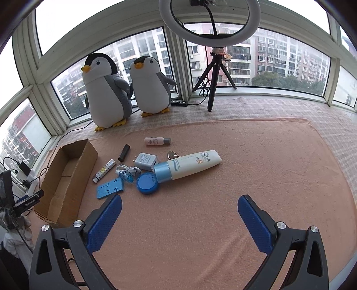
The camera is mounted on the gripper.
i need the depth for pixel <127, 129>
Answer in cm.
45.1 cm
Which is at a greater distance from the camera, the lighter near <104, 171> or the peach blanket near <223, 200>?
The lighter
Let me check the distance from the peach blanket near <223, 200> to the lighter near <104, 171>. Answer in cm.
29.5 cm
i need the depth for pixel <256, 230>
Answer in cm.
7.0 cm
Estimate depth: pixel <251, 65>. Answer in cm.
43.6 cm
